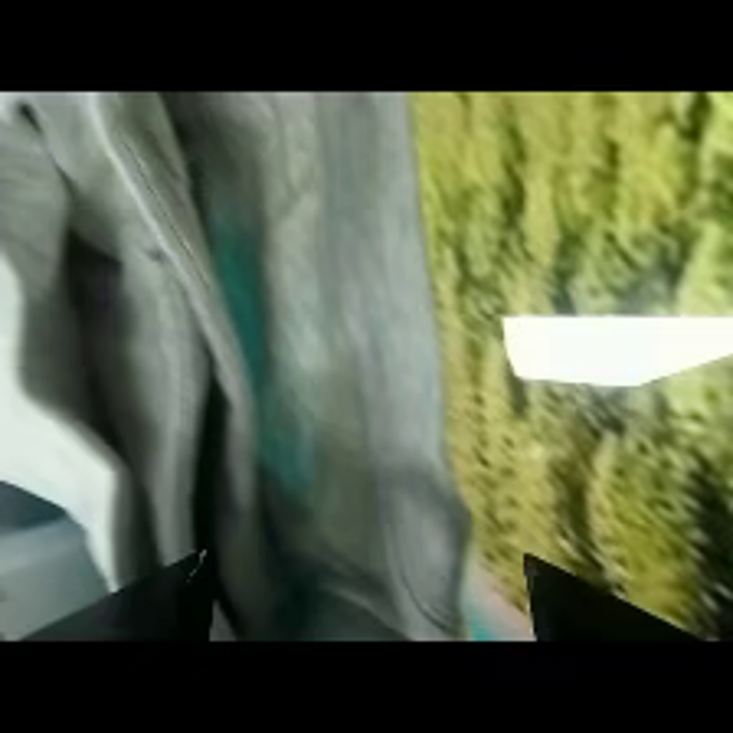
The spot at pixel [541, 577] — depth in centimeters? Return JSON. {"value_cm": 18.1}
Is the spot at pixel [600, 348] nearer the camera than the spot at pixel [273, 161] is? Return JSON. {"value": true}
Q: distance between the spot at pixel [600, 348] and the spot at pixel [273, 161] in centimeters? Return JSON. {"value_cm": 12.6}
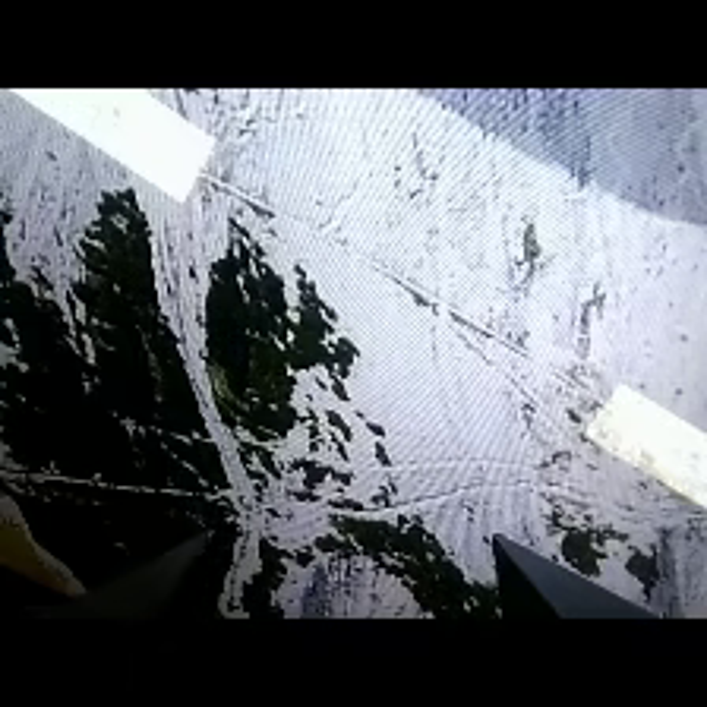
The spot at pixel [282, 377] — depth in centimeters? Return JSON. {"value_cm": 36.6}
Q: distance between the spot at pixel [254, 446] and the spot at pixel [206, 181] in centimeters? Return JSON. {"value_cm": 13.5}
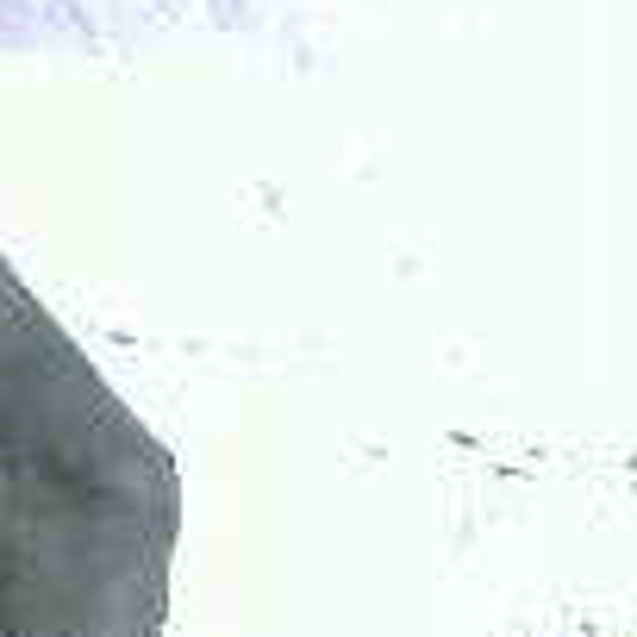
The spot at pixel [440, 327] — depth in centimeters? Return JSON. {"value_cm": 37.2}
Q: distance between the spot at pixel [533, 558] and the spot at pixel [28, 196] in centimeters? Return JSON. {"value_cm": 16.4}
